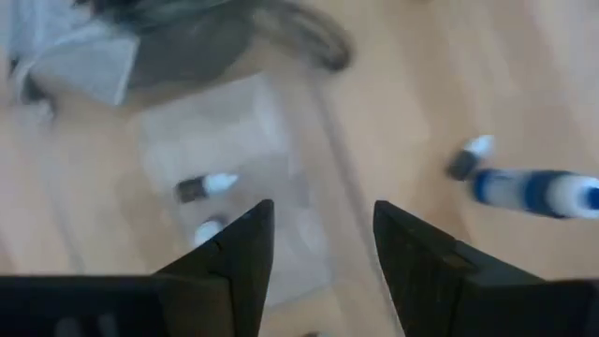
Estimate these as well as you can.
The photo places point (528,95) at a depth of 28.1 cm.
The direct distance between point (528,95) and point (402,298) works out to 29.1 cm.
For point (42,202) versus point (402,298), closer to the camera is point (402,298).
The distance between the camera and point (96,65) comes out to 22.6 cm.
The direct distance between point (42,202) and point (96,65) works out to 12.8 cm.
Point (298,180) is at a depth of 26.9 cm.
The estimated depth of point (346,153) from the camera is 26.9 cm.
